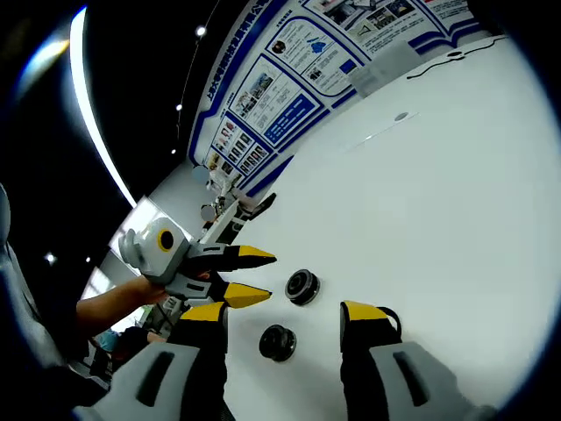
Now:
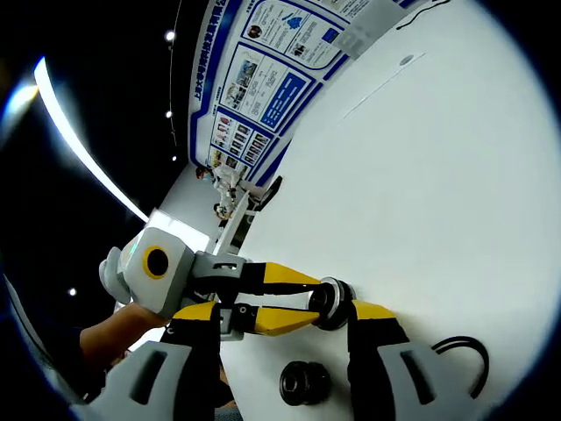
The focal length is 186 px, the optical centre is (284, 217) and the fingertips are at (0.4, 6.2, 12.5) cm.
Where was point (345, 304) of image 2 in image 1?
[311, 291]
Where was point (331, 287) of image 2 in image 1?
[305, 276]
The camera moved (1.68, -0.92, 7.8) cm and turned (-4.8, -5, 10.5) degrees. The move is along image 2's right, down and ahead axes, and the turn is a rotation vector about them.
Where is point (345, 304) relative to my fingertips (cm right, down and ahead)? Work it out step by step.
Match in image 1: (311, 291)
Lens distortion: too large to triangulate
Depth by eye ≈ 11.9 cm
Right of the camera ≈ 4.5 cm
Down from the camera ≈ 6.3 cm
From the fingertips = (right, down, depth) − fingertips = (4.5, 6.3, 11.9) − (0.4, 6.2, 12.5) = (4.1, 0.1, -0.6) cm
Between the fingers? maybe
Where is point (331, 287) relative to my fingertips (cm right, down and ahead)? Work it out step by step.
Match in image 1: (305, 276)
Lens distortion: small
Without the rotation = (305, 276) rotated by (4.8, 5, -10.5) degrees = (330, 254)
Parallax in y = 254 − 287 = -33 px
Pixels from centre = 254 − 217 = 37 px
Depth = (focal length × move down − pixels from centre × move ahead) / parallax = (186 × (-0.92) − 37 × 7.8) / (-33) = (-171.12 − 288.6) / (-33) = -459.72 / (-33) = 13.9 cm
Right of the camera ≈ 3.8 cm
Down from the camera ≈ 5.7 cm
From the fingertips = (right, down, depth) − fingertips = (3.8, 5.7, 13.9) − (0.4, 6.2, 12.5) = (3.4, -0.5, 1.4) cm
Between the fingers? maybe
